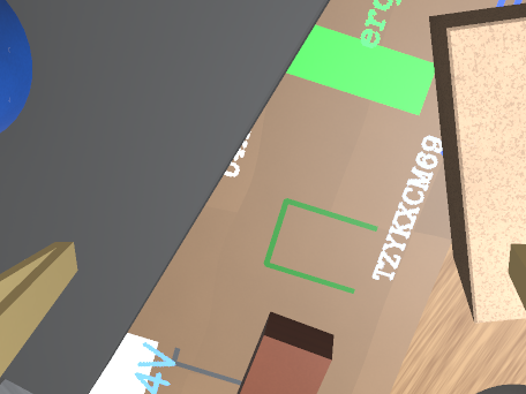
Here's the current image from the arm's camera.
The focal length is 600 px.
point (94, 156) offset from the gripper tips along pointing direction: 5.8 centimeters
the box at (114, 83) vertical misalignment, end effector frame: up 2.4 centimeters
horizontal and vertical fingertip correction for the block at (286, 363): left 0.9 centimeters, down 8.2 centimeters
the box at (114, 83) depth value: 17.6 centimeters
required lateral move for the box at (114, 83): left
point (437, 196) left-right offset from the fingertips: right 4.5 centimeters
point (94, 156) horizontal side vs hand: left
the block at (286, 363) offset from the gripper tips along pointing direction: 6.9 centimeters
